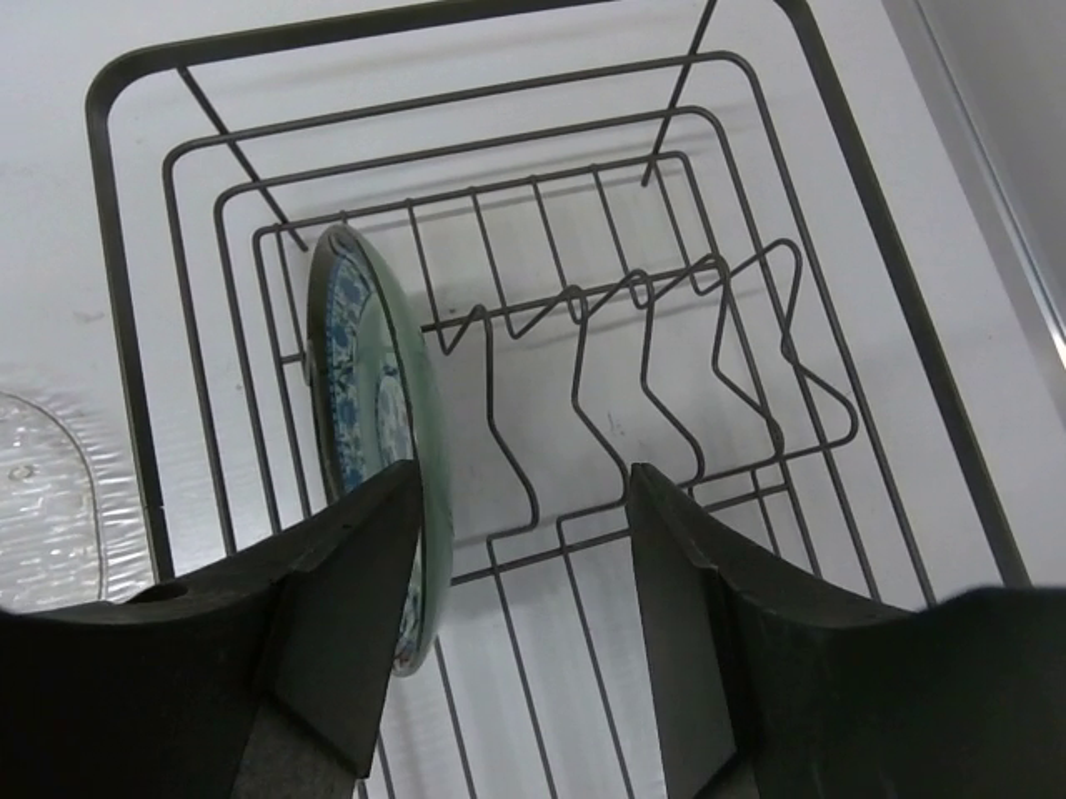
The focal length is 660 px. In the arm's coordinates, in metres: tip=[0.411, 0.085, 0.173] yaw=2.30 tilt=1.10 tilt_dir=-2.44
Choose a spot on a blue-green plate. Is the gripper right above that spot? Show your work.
Blue-green plate: pixel (370, 400)
Spot straight below the gripper: (514, 512)
Offset right in the image ≈ -0.057 m
Offset up in the image ≈ 0.039 m
Image right, in the arm's axes = (cos(yaw), sin(yaw)) = (cos(2.30), sin(2.30)) = (-0.666, 0.746)
Image up, in the arm's axes = (-sin(yaw), cos(yaw)) = (-0.746, -0.666)
Move = offset right · image right + offset up · image up = -0.057 · (-0.666, 0.746) + 0.039 · (-0.746, -0.666) = (0.009, -0.068) m
New position = tip + move = (0.411, 0.085) + (0.009, -0.068) = (0.420, 0.017) m
Distance to move = √(0.009² + (-0.068)²) = 0.069 m
Lined up (within 0.02 m)? 0.069 ≥ 0.02, so no
